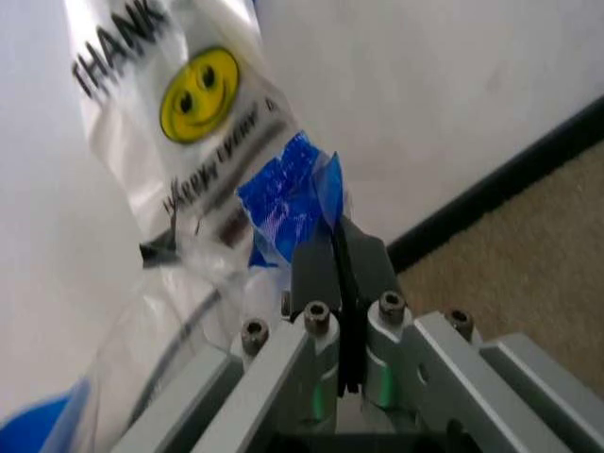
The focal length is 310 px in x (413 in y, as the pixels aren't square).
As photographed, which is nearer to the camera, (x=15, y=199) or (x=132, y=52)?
(x=132, y=52)

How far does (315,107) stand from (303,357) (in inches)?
14.20

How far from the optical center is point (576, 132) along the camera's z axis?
43.8 cm

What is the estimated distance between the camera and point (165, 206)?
0.391m

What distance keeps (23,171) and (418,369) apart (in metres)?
0.537

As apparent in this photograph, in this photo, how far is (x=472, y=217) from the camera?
0.484 meters

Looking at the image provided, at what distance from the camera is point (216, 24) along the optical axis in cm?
33.8

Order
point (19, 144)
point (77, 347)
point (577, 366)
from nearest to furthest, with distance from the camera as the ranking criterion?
point (577, 366)
point (19, 144)
point (77, 347)

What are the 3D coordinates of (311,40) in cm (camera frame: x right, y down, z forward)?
(1.7, -17.2, 37.3)

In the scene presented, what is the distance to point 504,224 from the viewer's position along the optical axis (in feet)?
1.509

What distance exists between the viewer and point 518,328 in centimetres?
37.5

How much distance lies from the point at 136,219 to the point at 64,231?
0.143 meters

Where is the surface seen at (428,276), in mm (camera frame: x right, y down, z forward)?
(211, 58, 490)

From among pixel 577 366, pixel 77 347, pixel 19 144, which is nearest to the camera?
pixel 577 366

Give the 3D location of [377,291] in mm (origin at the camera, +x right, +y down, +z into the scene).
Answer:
(25, 15, 96)

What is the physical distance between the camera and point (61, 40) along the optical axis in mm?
354

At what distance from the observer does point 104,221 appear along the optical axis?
45.2 centimetres

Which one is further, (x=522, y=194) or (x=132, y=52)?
(x=522, y=194)

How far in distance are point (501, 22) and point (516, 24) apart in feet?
0.067

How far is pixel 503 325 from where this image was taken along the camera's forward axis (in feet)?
1.273

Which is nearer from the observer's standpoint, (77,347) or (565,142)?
(565,142)

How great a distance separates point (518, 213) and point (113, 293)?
0.650 meters

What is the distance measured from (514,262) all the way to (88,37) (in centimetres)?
56.9
